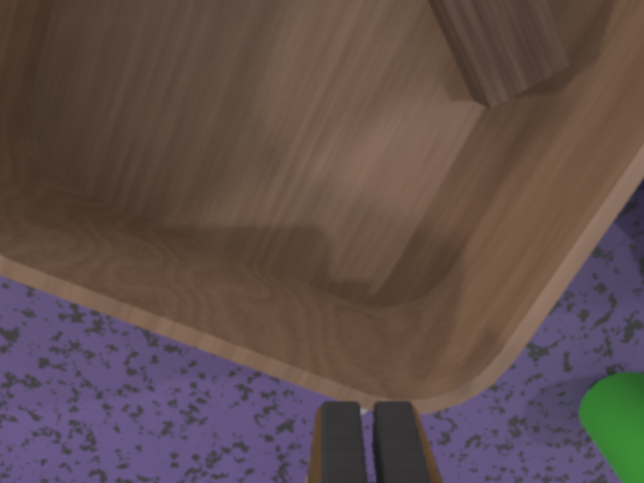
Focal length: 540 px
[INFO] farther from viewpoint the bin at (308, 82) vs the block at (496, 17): The bin.
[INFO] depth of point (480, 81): 14.3 centimeters.
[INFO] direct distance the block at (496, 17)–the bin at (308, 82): 5.4 centimeters.
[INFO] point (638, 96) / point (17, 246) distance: 14.9 centimeters.
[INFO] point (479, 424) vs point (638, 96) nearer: Point (638, 96).
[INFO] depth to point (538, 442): 21.5 centimeters.
